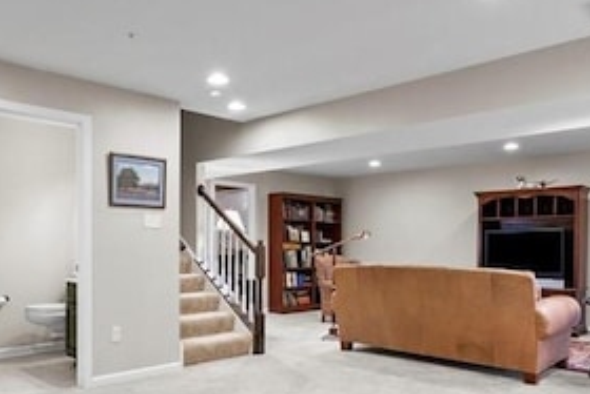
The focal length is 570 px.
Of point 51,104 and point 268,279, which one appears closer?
point 51,104

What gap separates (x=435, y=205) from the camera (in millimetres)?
8652

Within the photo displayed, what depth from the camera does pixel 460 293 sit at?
4489mm

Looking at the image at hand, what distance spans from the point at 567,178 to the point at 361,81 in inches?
172

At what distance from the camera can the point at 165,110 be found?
473cm

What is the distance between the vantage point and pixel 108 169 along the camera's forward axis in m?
4.26

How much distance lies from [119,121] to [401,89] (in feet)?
7.23

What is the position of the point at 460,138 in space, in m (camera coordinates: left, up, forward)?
(-1.41, 0.48, 5.04)

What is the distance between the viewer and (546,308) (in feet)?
13.8

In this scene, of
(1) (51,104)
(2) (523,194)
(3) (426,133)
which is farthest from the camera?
(2) (523,194)

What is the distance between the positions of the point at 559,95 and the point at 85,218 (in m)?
3.31

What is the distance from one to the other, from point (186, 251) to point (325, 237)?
3.81 metres

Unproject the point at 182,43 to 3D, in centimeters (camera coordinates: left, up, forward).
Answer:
(70, 92, 354)

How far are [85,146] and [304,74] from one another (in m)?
1.69

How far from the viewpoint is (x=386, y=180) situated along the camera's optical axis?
9191 millimetres

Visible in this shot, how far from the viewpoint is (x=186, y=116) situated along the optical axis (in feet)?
20.9

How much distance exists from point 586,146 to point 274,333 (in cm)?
443

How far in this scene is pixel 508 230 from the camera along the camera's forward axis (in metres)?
7.69

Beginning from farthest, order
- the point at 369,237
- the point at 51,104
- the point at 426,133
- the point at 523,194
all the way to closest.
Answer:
the point at 369,237 → the point at 523,194 → the point at 426,133 → the point at 51,104

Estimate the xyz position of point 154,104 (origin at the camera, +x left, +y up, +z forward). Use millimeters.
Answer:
(1150, 733, 4655)

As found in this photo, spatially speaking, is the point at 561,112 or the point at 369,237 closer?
the point at 561,112

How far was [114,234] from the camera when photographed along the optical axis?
4.25m

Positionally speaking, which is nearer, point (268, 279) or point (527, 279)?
point (527, 279)
